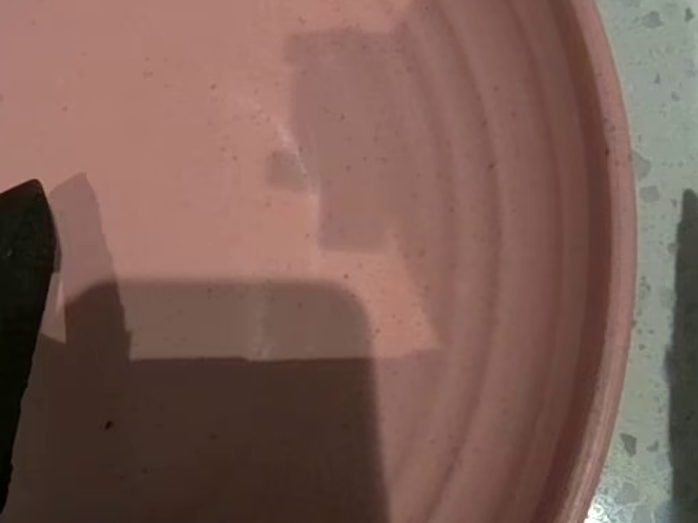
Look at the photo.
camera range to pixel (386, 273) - 13.3 centimeters
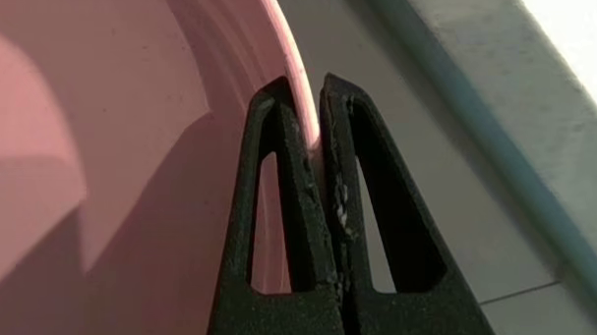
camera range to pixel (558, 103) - 28.9 centimeters
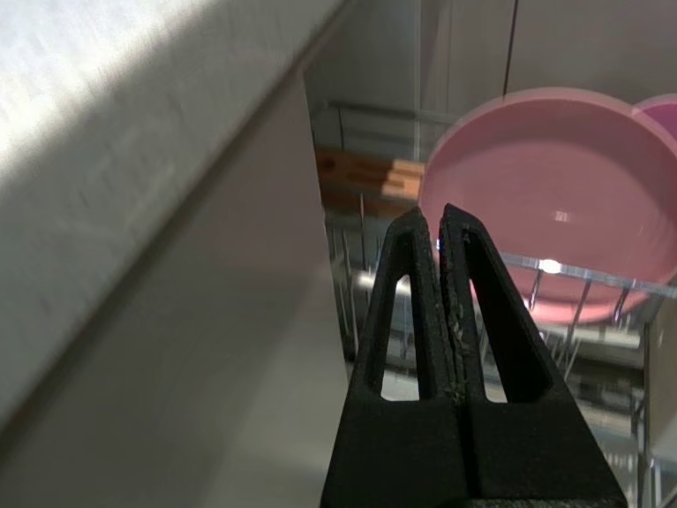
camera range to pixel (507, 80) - 61.2 centimeters
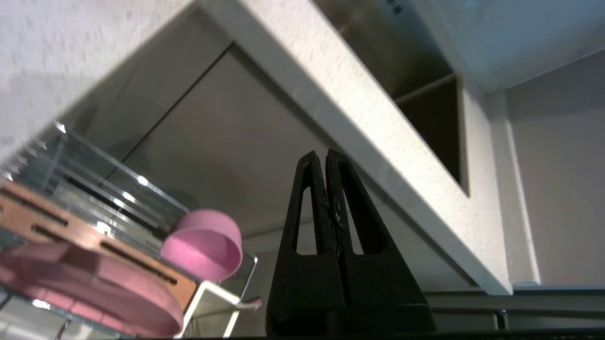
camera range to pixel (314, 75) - 32.9 centimeters
